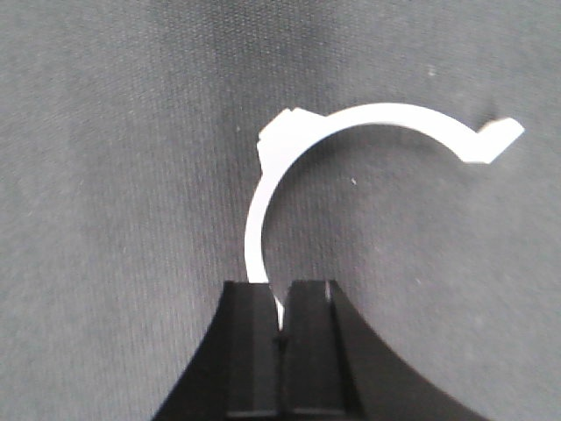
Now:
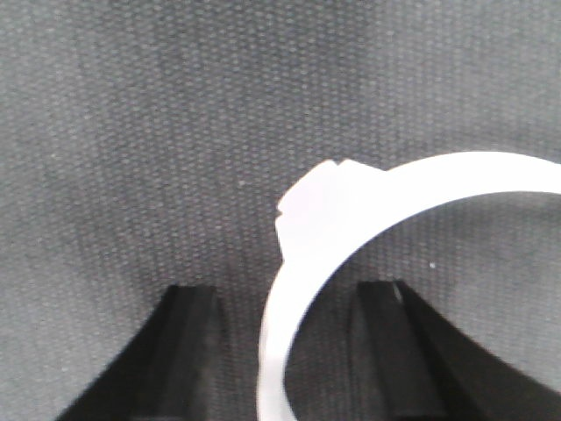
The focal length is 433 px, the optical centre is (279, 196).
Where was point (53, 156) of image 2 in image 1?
[131, 112]
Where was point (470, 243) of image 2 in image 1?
[375, 166]
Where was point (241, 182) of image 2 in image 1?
[238, 129]
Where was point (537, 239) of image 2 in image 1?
[416, 164]
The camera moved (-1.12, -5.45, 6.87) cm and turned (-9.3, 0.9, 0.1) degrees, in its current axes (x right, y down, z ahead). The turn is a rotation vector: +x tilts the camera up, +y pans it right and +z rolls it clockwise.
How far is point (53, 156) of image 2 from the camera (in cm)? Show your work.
Same point in image 1: (131, 112)
Lens distortion: small
Without the rotation = (131, 112) rotated by (9.3, -0.9, -0.1) degrees = (116, 36)
Parallax in y = 36 - 156 = -120 px
Pixels from centre = 36 - 196 = -160 px
Depth = (focal length * move down - pixels from centre * move ahead) / parallax = (433 * (-5.45) - (-160) * 6.87) / (-120) = (-2359.85 - (-1099.2)) / (-120) = -1260.65 / (-120) = 10.5 cm
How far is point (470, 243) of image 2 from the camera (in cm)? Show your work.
Same point in image 1: (375, 166)
Lens distortion: small
Without the rotation = (375, 166) rotated by (9.3, -0.9, -0.1) degrees = (370, 94)
Parallax in y = 94 - 243 = -149 px
Pixels from centre = 94 - 196 = -102 px
Depth = (focal length * move down - pixels from centre * move ahead) / parallax = (433 * (-5.45) - (-102) * 6.87) / (-149) = (-2359.85 - (-700.74)) / (-149) = -1659.11 / (-149) = 11.1 cm
